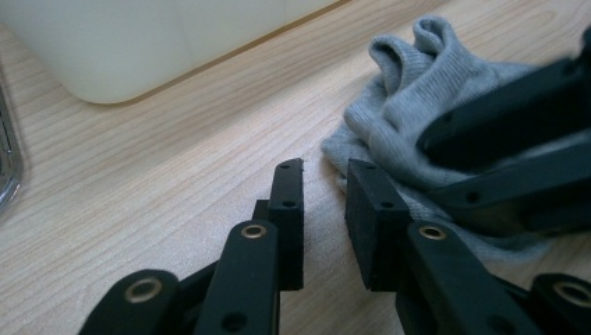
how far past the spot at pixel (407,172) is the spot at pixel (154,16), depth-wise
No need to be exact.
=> 31 mm
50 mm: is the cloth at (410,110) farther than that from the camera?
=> yes
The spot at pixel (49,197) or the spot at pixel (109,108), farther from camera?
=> the spot at pixel (109,108)
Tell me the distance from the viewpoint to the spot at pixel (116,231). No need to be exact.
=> 113 mm
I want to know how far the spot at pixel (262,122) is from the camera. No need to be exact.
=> 140 mm
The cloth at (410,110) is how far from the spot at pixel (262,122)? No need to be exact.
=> 67 mm
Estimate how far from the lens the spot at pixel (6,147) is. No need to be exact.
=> 129 mm
